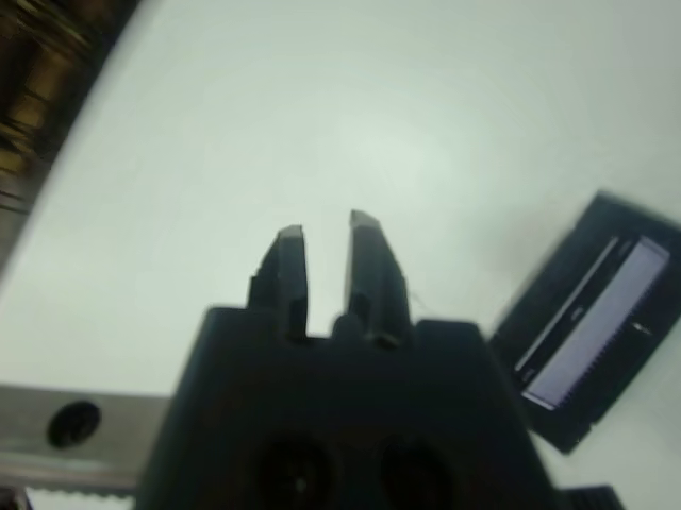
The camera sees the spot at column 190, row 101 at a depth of 13.2 inches.
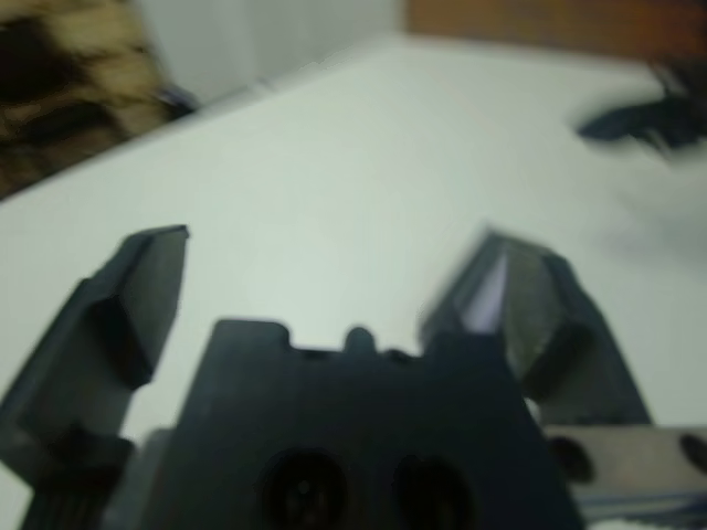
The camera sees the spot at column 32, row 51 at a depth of 61.2 inches.
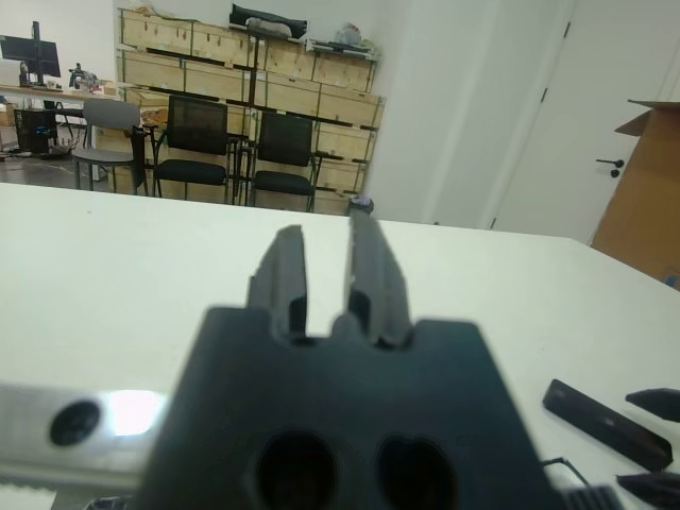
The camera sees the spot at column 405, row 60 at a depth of 89.0 inches.
